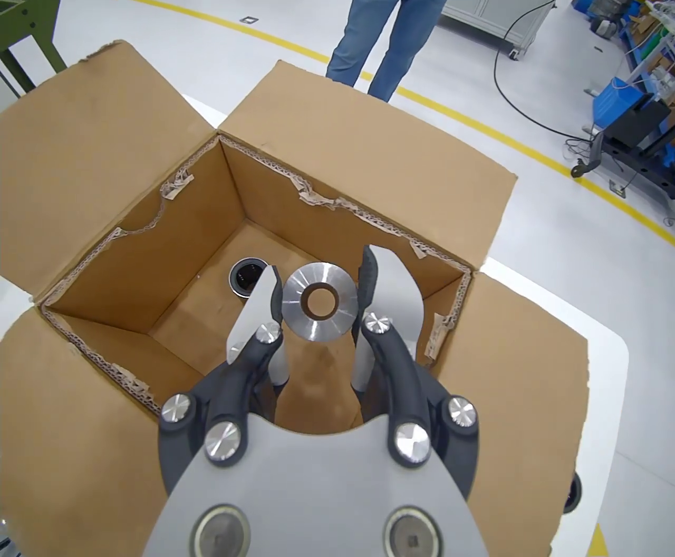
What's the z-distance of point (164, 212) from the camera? 25.4 centimeters
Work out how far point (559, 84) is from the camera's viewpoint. 188.7 centimeters
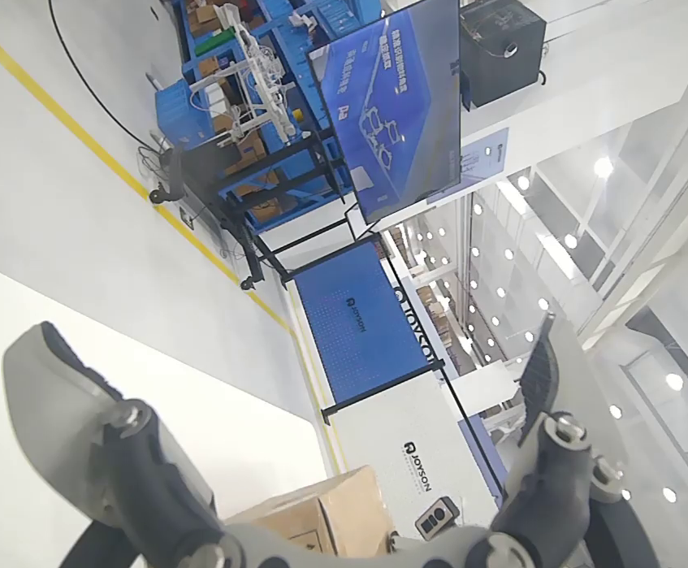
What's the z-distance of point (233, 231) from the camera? 285.1 centimeters
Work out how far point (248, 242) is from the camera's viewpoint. 294.7 centimeters
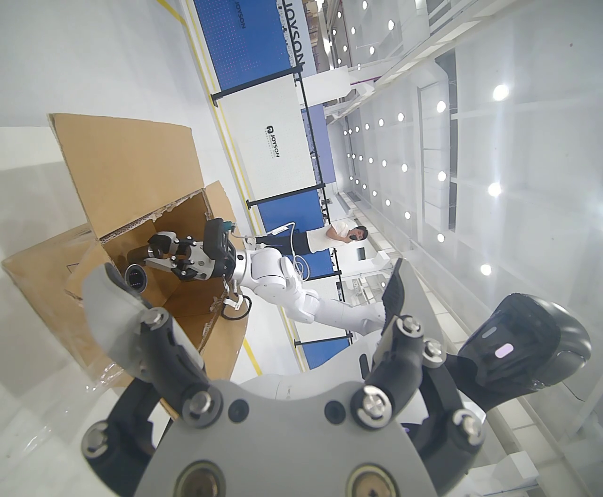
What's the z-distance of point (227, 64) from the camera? 256.1 centimeters
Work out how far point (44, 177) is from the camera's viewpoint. 31.4 centimeters
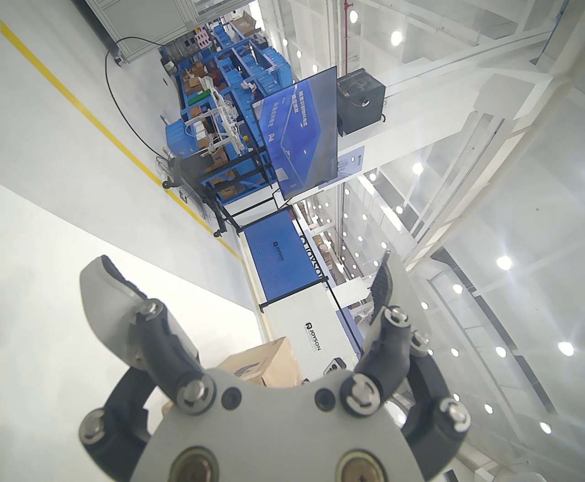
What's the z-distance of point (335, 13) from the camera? 390.5 centimeters
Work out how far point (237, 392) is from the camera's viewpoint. 6.0 centimeters
